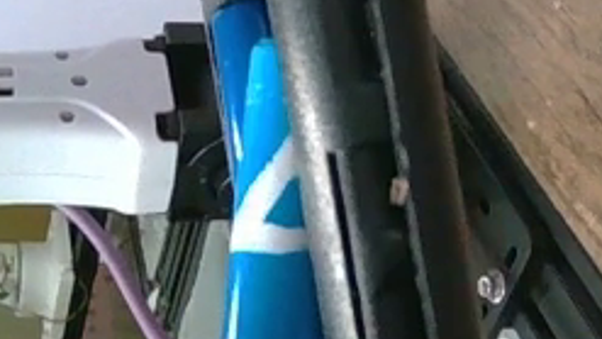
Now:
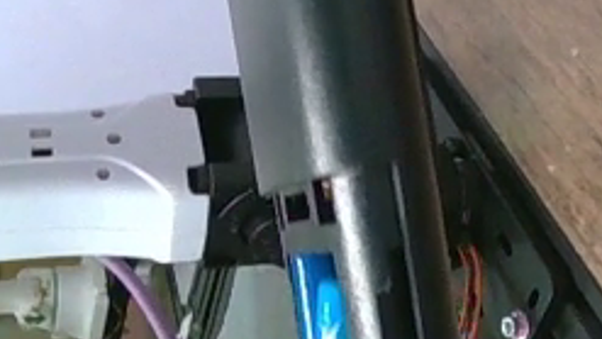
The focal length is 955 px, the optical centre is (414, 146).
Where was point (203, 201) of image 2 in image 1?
[171, 148]
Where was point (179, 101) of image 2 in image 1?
[148, 45]
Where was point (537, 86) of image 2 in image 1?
[518, 41]
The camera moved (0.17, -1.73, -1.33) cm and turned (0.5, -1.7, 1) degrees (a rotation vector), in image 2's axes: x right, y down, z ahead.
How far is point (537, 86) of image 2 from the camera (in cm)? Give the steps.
Match in image 1: (518, 41)
Lens distortion: small
With the camera's turn undone = (518, 41) rotated by (-0.5, 1.7, -1) degrees = (545, 47)
Disparity in y = 47 − 86 = -39 px
Pixels from centre = 47 − 146 = -99 px
Depth = (focal length × move down − pixels from centre × move ahead) / disparity = (955 × (-1.73) − (-99) × (-1.33)) / (-39) = (-1652.15 − 131.67) / (-39) = -1783.82 / (-39) = 45.7 cm
